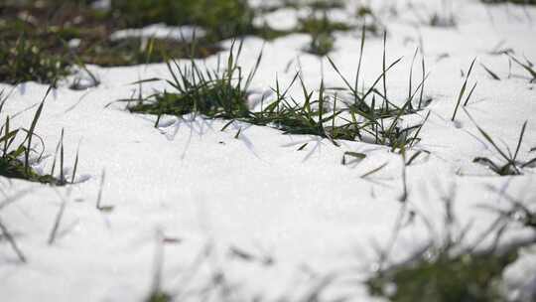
Judging from the image, the clump of green plant at pixel [284, 106] is about thirty-six centimetres long.
